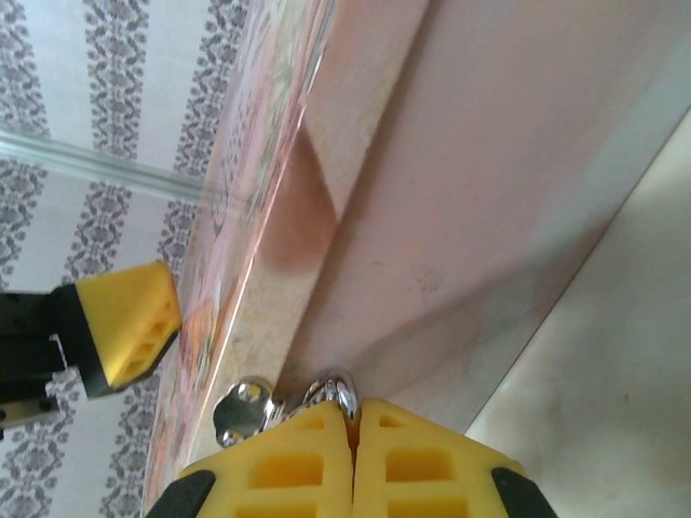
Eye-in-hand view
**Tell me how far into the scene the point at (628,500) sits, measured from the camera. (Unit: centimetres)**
Approx. 9.1 centimetres

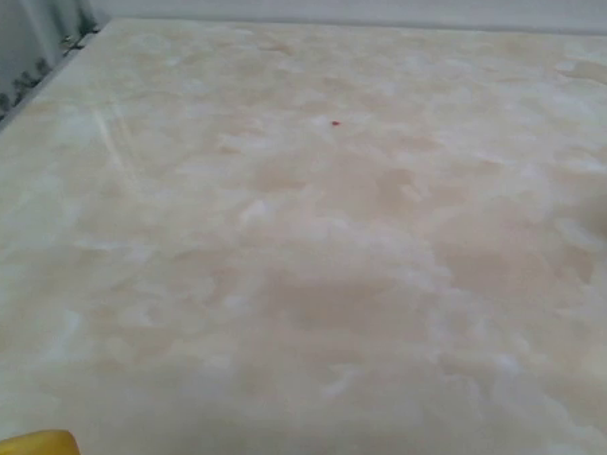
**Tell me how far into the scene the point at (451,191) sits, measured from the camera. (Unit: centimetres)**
Approx. 26.9 centimetres

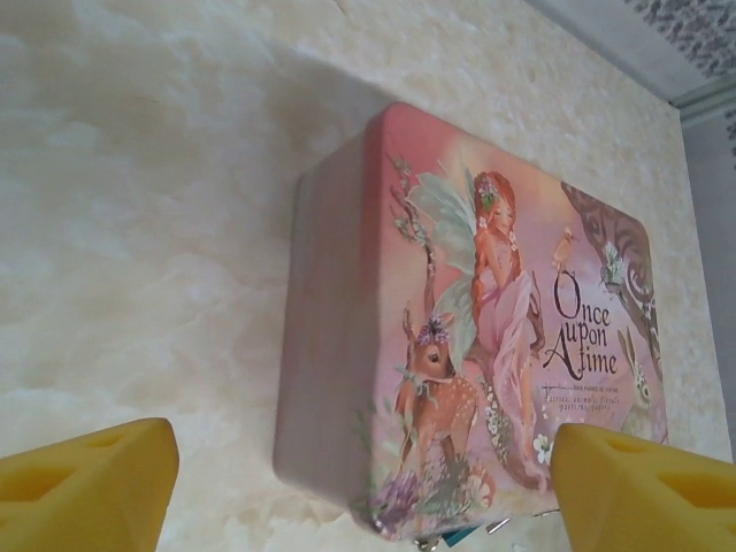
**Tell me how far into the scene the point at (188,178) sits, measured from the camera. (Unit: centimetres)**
Approx. 22.6 centimetres

